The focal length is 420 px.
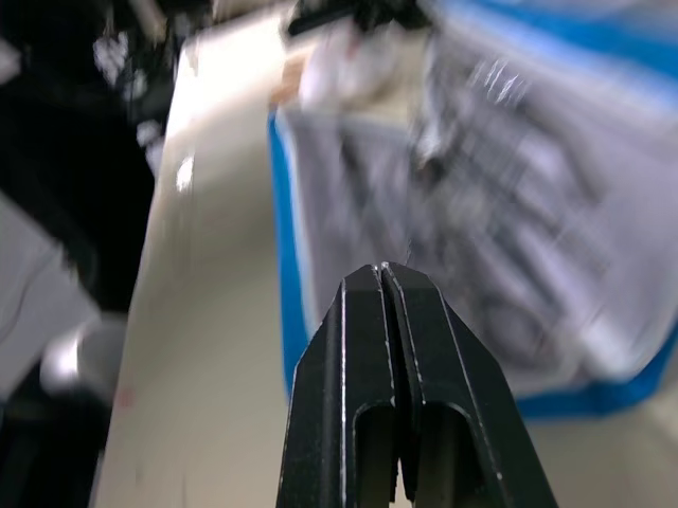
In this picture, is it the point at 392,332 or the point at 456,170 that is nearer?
the point at 392,332

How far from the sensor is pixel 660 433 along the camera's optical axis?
0.10 metres

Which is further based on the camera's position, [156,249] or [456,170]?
[156,249]

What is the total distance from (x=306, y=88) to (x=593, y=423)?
0.27m

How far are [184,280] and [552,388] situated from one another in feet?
0.55

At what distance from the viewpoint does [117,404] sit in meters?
0.16

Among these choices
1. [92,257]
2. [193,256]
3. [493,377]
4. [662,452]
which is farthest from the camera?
[92,257]

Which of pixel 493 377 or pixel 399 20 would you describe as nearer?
pixel 493 377

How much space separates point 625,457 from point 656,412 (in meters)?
0.01

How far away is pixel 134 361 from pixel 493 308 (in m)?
0.15

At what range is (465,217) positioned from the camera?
0.501 feet

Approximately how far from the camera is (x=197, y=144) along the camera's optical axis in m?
0.33

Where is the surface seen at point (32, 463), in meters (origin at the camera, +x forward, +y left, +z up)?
(0.251, 0.186, -0.130)

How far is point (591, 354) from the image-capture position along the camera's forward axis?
11.2cm

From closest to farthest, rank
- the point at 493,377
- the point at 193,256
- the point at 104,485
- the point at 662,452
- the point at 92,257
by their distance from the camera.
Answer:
the point at 493,377 → the point at 662,452 → the point at 104,485 → the point at 193,256 → the point at 92,257

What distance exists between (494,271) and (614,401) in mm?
48

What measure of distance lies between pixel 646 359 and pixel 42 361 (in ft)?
1.33

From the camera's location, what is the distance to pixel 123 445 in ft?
0.49

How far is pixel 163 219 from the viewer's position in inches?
10.38

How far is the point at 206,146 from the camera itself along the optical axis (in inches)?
12.74

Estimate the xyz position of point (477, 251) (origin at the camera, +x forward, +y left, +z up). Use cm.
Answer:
(14.2, -4.7, -0.1)

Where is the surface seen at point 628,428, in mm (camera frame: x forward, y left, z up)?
(106, -75, -46)

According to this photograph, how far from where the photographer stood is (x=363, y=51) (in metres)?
0.28
